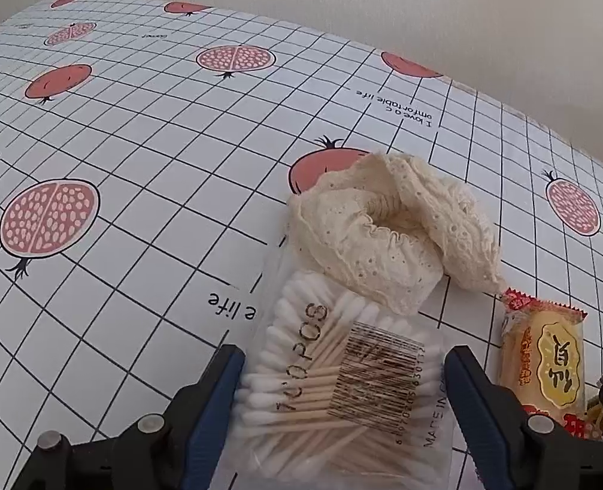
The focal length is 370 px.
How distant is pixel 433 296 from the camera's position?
0.579 ft

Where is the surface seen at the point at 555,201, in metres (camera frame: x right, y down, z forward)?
(0.203, -0.037, 0.244)

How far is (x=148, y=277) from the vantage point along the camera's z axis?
16.5cm

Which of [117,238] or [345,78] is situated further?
[345,78]

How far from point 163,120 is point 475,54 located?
359mm

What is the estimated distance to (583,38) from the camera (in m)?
0.280

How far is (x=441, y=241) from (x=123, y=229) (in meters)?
0.157

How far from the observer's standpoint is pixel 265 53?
0.316 m

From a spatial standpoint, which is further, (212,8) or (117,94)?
(212,8)

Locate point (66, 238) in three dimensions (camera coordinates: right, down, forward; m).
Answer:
(-0.129, -0.005, 0.171)

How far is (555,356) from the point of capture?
0.133m

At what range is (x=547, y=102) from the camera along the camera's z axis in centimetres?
35.9

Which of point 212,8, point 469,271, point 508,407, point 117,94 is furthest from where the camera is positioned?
point 212,8

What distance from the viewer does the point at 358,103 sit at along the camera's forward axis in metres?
0.277

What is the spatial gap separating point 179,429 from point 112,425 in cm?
7.6

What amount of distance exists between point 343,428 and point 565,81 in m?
0.457

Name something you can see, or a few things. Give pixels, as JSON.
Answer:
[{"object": "cream lace scrunchie", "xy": [392, 229]}]

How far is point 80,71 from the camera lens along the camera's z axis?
27.8 cm
